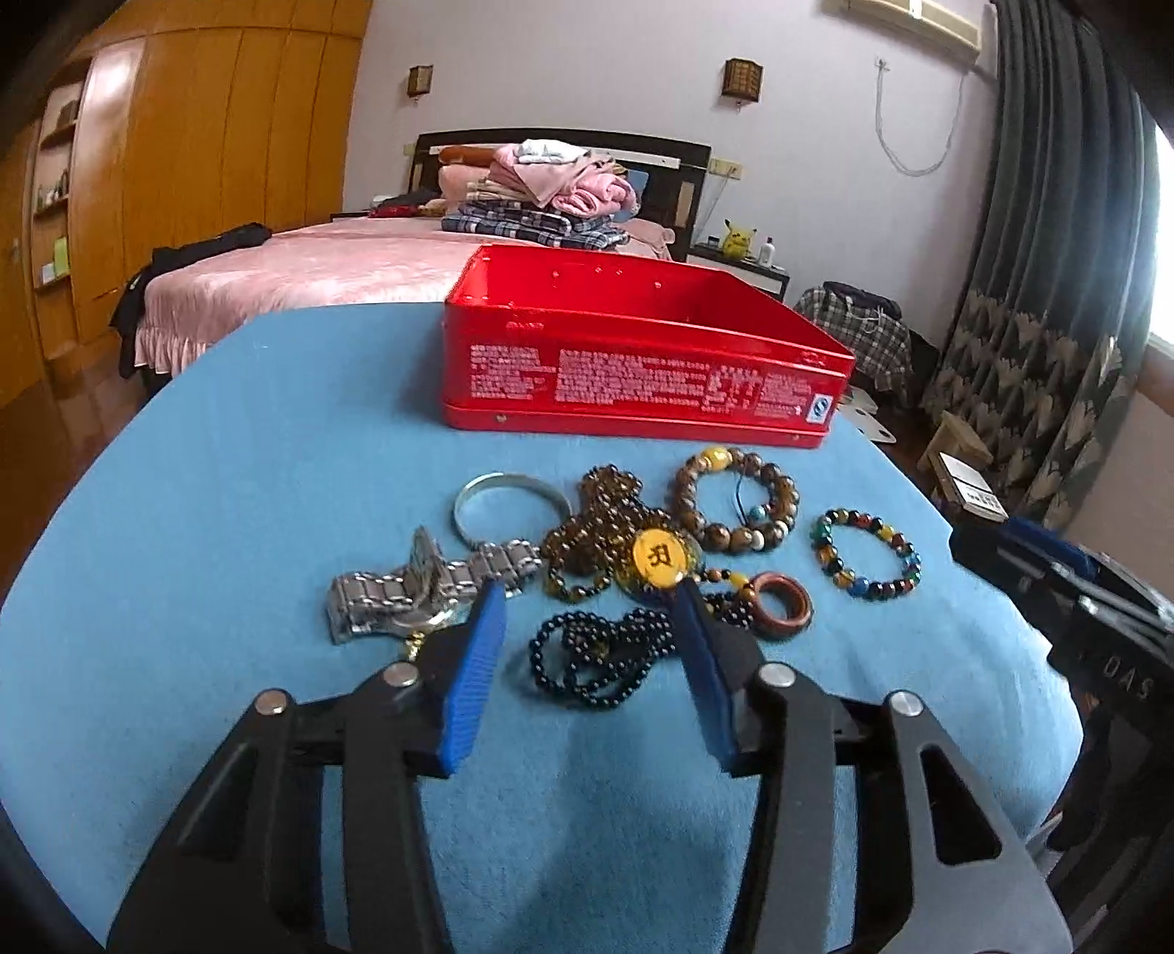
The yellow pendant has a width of 2cm.
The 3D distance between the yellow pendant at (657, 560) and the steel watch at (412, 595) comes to 9cm.
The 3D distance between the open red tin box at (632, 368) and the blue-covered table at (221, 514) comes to 21cm.
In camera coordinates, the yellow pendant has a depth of 17cm.
